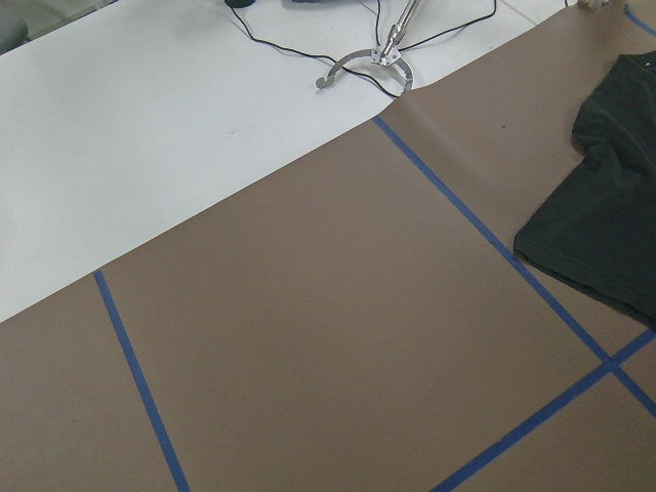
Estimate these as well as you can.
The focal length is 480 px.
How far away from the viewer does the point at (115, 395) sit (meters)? Approximately 0.494 meters.
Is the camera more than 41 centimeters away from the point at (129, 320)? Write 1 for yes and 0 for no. 1
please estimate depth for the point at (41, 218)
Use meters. About 0.754 meters.
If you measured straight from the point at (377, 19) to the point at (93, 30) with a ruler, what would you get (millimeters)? Just about 577 millimeters.
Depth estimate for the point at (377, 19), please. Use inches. The point at (377, 19) sits about 35.1 inches away.
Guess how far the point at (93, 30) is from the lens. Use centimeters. 97.0 centimeters.
